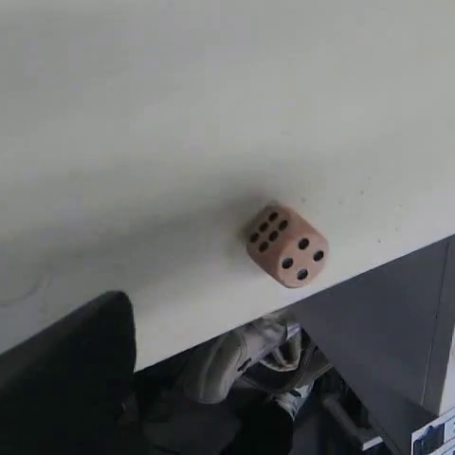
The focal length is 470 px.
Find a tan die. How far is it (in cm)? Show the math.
Position in the image: (286, 245)
Endpoints: (253, 219), (318, 273)
Size in the image = sqrt((318 - 253)**2 + (273 - 219)**2) = 85 px
Actual size ~ 4.0 cm
Depth = focal length * actual size / size in the image = 470 * 4.0 / 85 = 22.1 cm
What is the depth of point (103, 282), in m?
0.20
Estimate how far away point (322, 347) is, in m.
0.93
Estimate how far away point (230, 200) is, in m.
0.22
